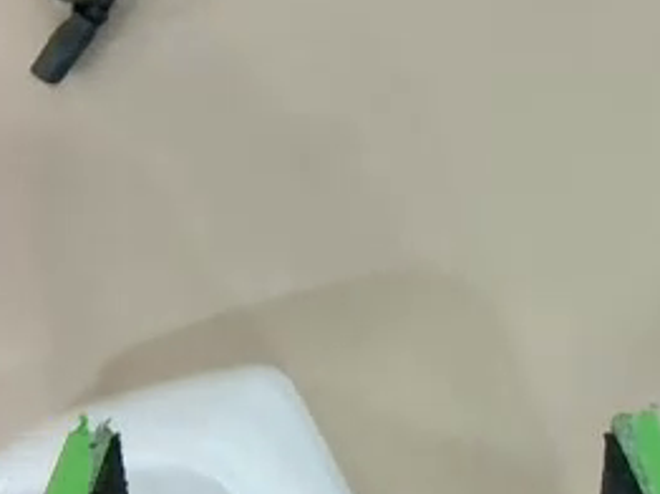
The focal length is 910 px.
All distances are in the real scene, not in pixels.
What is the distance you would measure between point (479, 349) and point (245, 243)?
12.5 centimetres

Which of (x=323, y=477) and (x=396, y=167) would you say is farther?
(x=323, y=477)

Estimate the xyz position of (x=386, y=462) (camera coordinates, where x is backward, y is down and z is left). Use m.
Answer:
(-0.471, 0.113, -0.029)

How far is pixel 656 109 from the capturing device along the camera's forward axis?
1.247 feet

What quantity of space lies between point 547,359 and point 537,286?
3.9 cm

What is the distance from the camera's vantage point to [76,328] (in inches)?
19.23

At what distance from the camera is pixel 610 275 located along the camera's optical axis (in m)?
0.410

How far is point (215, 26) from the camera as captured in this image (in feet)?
1.355

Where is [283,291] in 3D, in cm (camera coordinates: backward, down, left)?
(-45.1, 2.2, 2.3)

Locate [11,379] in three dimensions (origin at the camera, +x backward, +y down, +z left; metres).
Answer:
(-0.513, 0.079, 0.188)

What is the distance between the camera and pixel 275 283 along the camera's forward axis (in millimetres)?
451

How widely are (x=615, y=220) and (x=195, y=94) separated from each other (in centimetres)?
20.5

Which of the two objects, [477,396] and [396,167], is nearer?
[396,167]

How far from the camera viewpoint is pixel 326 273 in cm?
44.3

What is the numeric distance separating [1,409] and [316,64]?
289mm

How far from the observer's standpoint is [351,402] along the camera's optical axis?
464 mm

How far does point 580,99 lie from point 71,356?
0.304 meters

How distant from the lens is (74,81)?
43.9 cm

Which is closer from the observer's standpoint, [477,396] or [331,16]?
[331,16]

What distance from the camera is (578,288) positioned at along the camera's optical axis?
0.416 metres

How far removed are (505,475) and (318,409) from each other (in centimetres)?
10.3
